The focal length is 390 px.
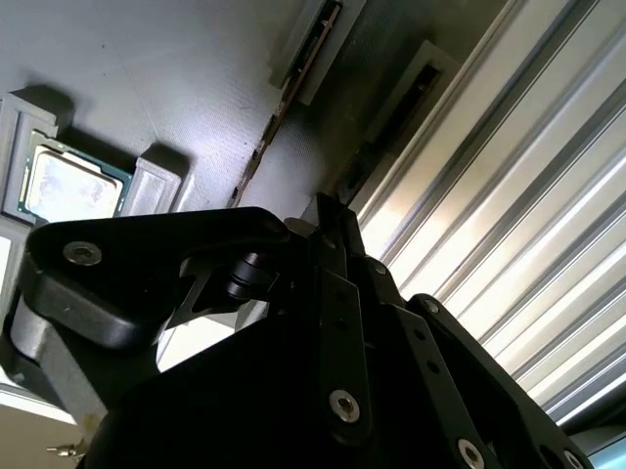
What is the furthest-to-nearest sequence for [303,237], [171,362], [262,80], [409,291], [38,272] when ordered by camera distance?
[171,362] → [409,291] → [262,80] → [303,237] → [38,272]

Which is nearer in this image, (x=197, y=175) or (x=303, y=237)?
(x=303, y=237)

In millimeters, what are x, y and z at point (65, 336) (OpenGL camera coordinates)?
(-44, -19, -69)

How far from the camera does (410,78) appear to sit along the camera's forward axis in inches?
4.82

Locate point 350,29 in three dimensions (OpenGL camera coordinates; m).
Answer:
(0.014, 0.072, -0.135)

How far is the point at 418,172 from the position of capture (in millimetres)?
168

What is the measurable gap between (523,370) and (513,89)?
169 mm

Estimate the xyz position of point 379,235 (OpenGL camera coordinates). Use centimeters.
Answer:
(3.2, -0.1, -18.4)

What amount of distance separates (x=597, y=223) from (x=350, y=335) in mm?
167

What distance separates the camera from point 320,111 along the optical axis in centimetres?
15.0

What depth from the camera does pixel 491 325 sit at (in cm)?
21.3

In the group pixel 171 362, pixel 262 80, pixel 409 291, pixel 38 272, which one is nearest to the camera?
pixel 38 272

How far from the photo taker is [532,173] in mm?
169

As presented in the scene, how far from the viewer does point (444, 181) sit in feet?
0.558

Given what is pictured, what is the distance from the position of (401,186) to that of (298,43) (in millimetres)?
73

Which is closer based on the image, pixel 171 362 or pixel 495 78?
pixel 495 78

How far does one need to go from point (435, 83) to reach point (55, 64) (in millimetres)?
133

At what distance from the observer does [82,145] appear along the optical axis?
0.500 ft

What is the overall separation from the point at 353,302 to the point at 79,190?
121mm

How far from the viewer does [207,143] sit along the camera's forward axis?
6.02 inches

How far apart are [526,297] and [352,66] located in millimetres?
151

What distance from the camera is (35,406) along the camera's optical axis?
243 millimetres

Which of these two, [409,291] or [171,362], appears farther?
[171,362]
